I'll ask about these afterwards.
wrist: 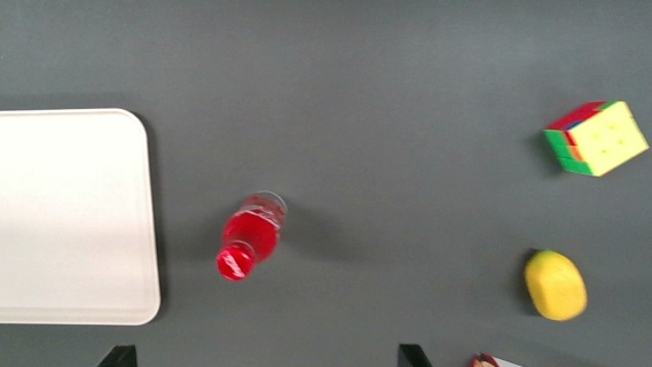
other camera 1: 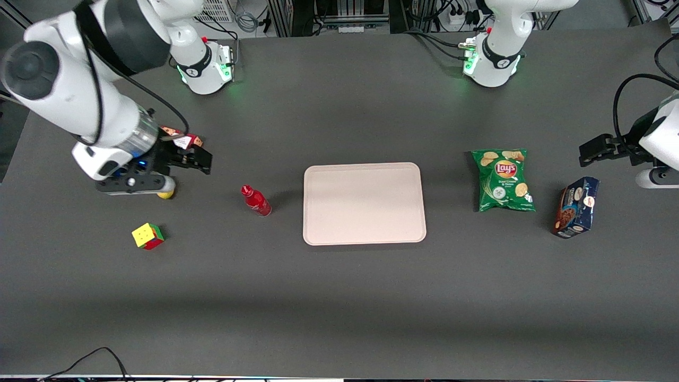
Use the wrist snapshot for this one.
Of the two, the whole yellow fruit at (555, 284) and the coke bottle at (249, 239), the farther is the whole yellow fruit.
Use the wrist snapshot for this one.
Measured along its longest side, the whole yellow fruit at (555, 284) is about 8 cm.
